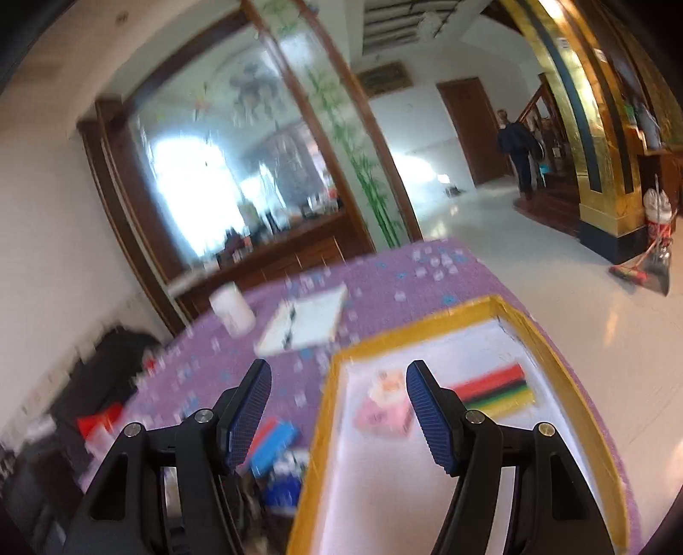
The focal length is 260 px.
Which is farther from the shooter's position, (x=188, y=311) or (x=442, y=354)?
(x=188, y=311)

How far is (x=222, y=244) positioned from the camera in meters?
1.496

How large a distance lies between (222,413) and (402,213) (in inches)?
54.11

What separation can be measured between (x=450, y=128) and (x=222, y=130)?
4.062 metres

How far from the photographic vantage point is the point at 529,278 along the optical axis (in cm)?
143.7

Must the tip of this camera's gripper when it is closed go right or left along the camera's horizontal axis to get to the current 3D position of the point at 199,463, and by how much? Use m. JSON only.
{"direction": "left", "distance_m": 0.037}

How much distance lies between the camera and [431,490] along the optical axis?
0.541ft

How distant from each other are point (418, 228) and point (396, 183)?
9.70 inches

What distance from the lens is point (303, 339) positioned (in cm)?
48.7

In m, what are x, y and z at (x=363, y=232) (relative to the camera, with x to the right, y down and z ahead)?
(0.132, -0.307, 1.247)

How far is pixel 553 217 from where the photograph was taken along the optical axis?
1.760 metres

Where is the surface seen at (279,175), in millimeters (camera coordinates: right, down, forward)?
(-314, -658, 1317)

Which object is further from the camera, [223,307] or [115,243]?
[115,243]

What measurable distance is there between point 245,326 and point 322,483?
502mm

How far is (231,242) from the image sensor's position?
137.7 cm

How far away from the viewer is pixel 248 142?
124.0 cm

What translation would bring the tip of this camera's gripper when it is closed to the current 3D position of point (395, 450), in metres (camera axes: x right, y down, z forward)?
(0.056, 0.114, 0.089)

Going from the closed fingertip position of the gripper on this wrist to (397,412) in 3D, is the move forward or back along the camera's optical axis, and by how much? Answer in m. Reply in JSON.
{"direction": "forward", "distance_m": 0.104}

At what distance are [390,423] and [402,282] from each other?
346 millimetres

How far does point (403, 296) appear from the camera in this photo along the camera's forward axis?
47.9cm

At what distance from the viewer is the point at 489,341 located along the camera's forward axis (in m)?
0.276

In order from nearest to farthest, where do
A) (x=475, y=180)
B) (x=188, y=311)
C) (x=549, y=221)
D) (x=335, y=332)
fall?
(x=335, y=332) < (x=188, y=311) < (x=549, y=221) < (x=475, y=180)

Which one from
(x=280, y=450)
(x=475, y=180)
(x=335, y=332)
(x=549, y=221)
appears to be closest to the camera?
(x=280, y=450)

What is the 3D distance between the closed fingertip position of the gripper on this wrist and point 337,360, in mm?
211

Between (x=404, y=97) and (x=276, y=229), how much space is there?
153.02 inches

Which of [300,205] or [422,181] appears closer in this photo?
[300,205]

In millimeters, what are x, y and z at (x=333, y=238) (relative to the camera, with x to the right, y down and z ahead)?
(-18, -276, 1258)
